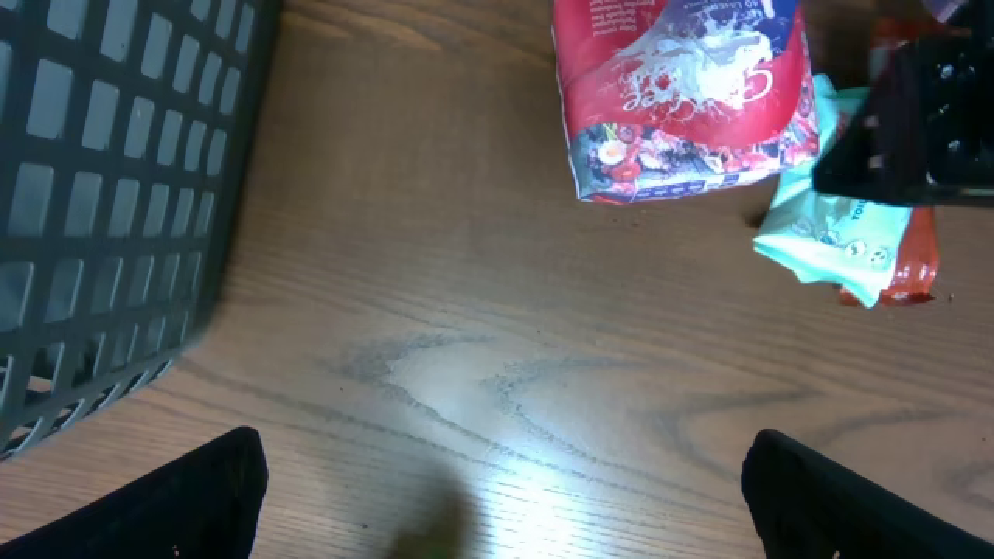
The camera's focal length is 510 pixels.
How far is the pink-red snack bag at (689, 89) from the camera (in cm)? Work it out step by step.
Physical size ≈ 13.1 cm
Opposite edges: (564, 105), (809, 75)
Apparent size = √((809 - 564)² + (105 - 75)²) = 247 px
Depth = focal length · physical size / apparent size = 510 · 13.1 / 247 = 27.0 cm
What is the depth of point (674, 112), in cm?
26.7
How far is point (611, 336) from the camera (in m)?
0.34
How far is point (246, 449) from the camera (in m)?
0.10
